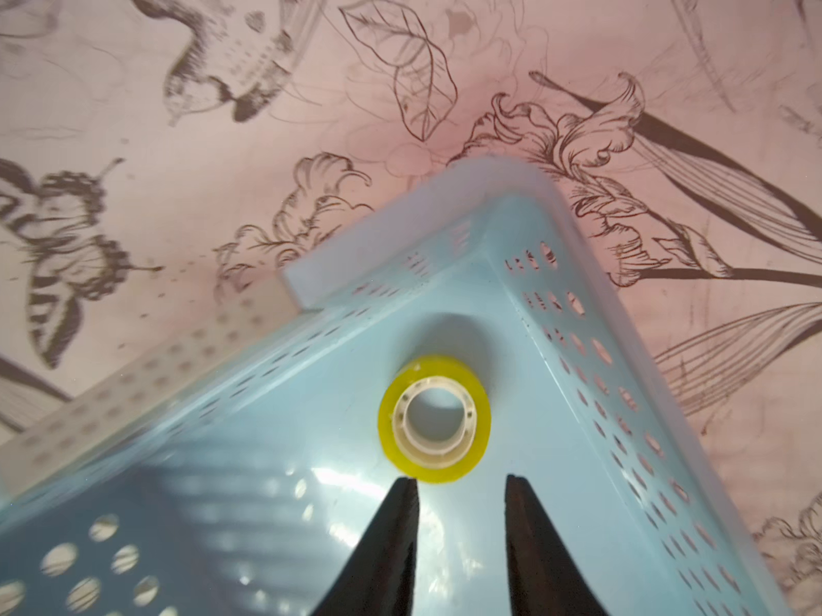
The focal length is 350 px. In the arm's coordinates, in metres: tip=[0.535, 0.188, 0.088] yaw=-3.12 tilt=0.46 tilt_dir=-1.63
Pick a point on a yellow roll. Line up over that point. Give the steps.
Yellow roll: pixel (430, 460)
Spot straight below the gripper: (458, 423)
Gap right in the image ~ -0.012 m
Gap up in the image ~ -0.013 m
Image right, in the arm's axes = (cos(yaw), sin(yaw)) = (cos(-3.12), sin(-3.12)) = (-1.000, -0.022)
Image up, in the arm's axes = (-sin(yaw), cos(yaw)) = (0.022, -1.000)
Move = gap right * image right + gap up * image up = -0.012 * (-1.000, -0.022) + (-0.013) * (0.022, -1.000) = (0.012, 0.013) m
Goal = tip + move = (0.535, 0.188) + (0.012, 0.013) = (0.547, 0.201) m
Length of the move = sqrt(0.012**2 + 0.013**2) = 0.018 m
Lined up already (within 0.02 m)? 0.018 < 0.02, so yes
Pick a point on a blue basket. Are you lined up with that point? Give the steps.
Blue basket: pixel (242, 499)
Spot straight below the gripper: (458, 423)
Gap right in the image ~ -0.102 m
Gap up in the image ~ -0.037 m
Image right, in the arm's axes = (cos(yaw), sin(yaw)) = (cos(-3.12), sin(-3.12)) = (-1.000, -0.022)
Image up, in the arm's axes = (-sin(yaw), cos(yaw)) = (0.022, -1.000)
Move = gap right * image right + gap up * image up = -0.102 * (-1.000, -0.022) + (-0.037) * (0.022, -1.000) = (0.101, 0.039) m
Goal = tip + move = (0.535, 0.188) + (0.101, 0.039) = (0.636, 0.227) m
Length of the move = sqrt(0.101**2 + 0.039**2) = 0.108 m
Lined up (within 0.02 m)? 0.108 >= 0.02, so no
